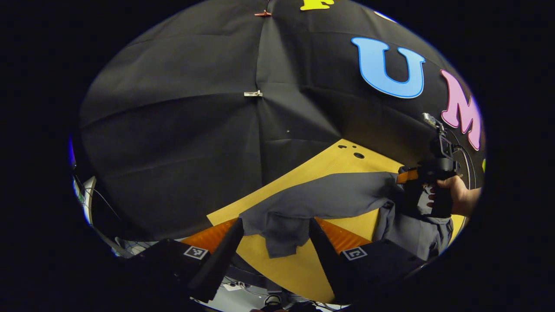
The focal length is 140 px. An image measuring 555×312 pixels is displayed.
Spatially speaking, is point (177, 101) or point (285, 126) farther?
point (285, 126)

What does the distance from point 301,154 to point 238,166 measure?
377mm

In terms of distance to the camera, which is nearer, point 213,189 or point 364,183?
point 364,183

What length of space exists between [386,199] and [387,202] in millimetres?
12

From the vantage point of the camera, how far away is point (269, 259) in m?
0.185

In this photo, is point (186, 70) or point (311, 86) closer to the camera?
point (186, 70)

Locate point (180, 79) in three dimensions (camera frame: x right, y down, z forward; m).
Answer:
(-0.371, -0.349, 0.348)

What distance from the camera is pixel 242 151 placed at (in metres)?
0.710

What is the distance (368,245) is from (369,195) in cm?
33.2

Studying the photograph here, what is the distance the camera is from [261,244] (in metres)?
0.215

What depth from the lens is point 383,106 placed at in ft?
1.372

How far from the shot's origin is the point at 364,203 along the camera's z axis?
0.990 feet

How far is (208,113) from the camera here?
1.668 ft

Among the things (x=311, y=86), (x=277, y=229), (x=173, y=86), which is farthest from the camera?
(x=311, y=86)

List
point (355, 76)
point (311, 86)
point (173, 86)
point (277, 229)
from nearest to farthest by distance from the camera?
point (277, 229) → point (173, 86) → point (355, 76) → point (311, 86)

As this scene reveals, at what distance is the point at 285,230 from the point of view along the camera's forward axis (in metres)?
0.238

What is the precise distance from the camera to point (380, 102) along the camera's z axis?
16.37 inches

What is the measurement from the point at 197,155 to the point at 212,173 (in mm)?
137

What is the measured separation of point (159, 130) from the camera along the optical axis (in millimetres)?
386

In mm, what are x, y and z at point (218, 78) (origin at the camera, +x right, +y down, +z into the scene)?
(-247, -387, 459)

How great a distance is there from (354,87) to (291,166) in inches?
24.39

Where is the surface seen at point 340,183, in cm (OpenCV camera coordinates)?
(19.2, 8.3, 38.1)

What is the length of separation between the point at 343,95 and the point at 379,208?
0.553m
